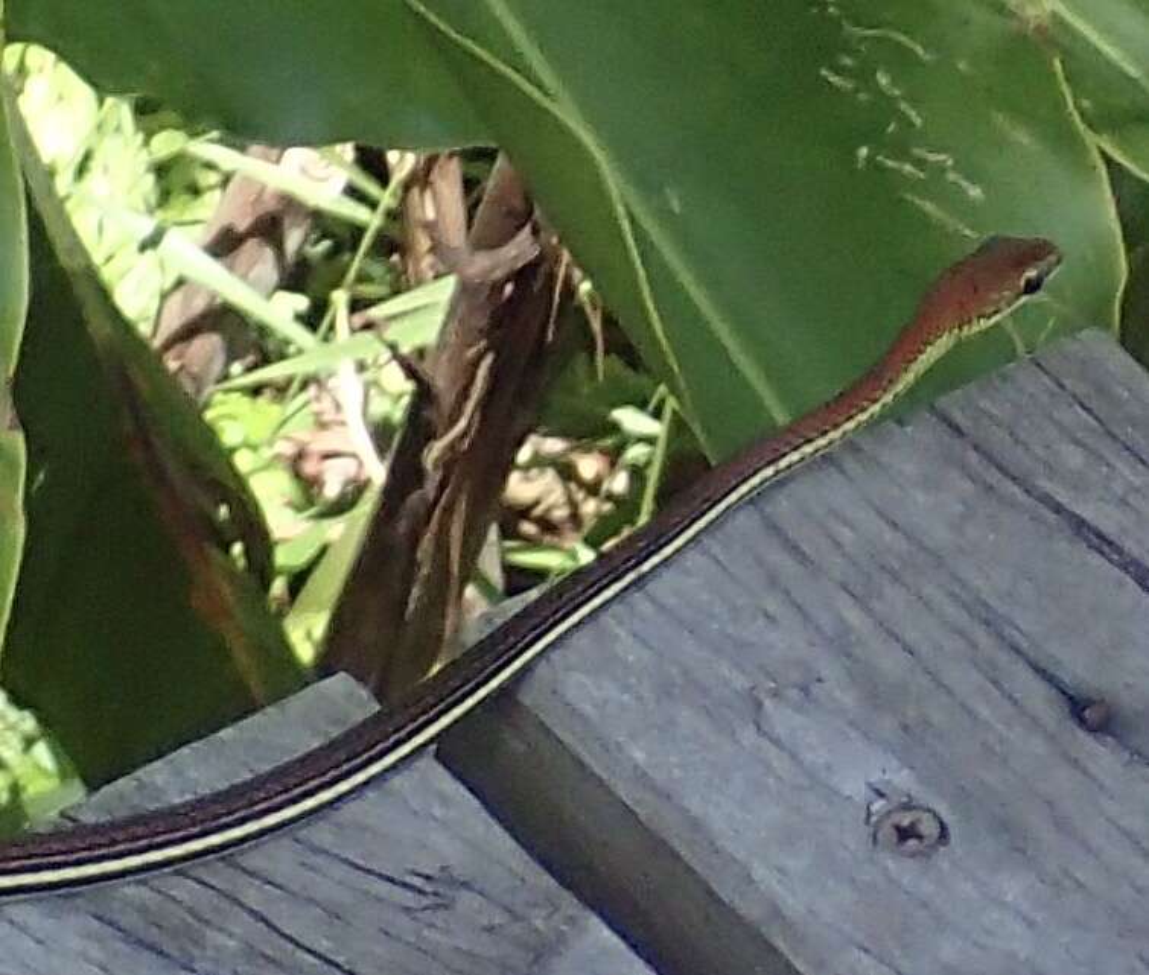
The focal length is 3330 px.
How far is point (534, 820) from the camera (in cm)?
36.2
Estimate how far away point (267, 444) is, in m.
0.76
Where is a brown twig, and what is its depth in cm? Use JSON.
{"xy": [451, 450], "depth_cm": 57.7}
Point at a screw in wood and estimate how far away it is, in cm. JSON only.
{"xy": [909, 831], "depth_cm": 35.7}
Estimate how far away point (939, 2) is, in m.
0.43
